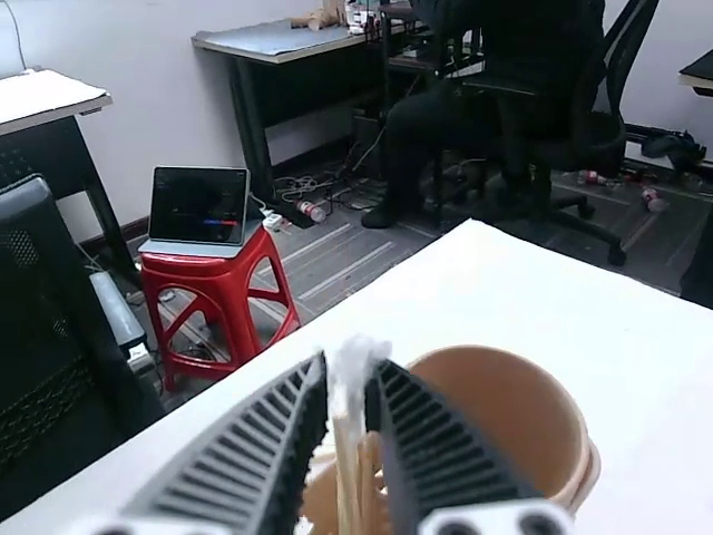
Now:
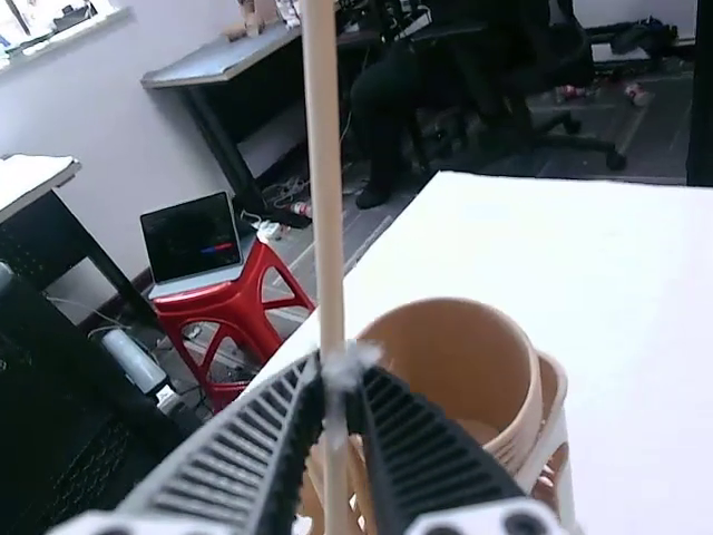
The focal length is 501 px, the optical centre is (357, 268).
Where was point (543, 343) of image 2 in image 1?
hidden
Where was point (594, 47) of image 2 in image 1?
[628, 143]
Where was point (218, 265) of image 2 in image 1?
[217, 240]
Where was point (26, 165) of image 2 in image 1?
[56, 83]
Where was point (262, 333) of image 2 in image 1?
[238, 319]
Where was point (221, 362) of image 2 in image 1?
[185, 334]
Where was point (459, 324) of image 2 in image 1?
[504, 383]
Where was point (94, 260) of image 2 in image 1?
[90, 195]
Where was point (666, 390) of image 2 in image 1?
[646, 495]
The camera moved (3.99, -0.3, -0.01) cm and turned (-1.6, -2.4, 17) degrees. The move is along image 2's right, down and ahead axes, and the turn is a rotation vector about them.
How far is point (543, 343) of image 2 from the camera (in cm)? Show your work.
In image 1: hidden, so can't triangulate
Depth ≈ 39.7 cm
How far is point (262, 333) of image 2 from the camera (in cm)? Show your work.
In image 1: (238, 319)
Lens distortion: small
Without the rotation = (238, 319) rotated by (1.6, 2.4, -17) degrees = (278, 334)
Parallax in x = 278 - 262 = 16 px
Pixels from centre = 278 - 357 = -79 px
Depth = (focal length * move right - pixels from centre * move ahead) / parallax = (501 * 3.99 - (-79) * (-0.01)) / 16 = (1998.99 - 0.79) / 16 = 1998.2 / 16 = 124.9 cm
